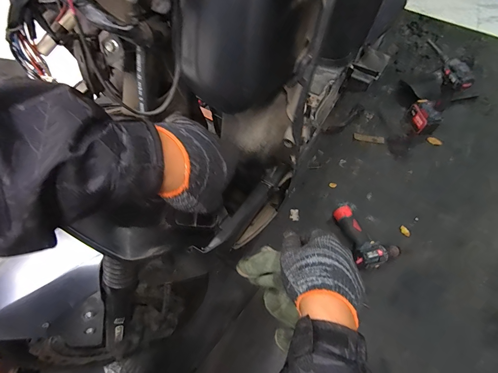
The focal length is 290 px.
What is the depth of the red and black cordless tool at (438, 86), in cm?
109.0
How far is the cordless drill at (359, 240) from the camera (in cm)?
90.5
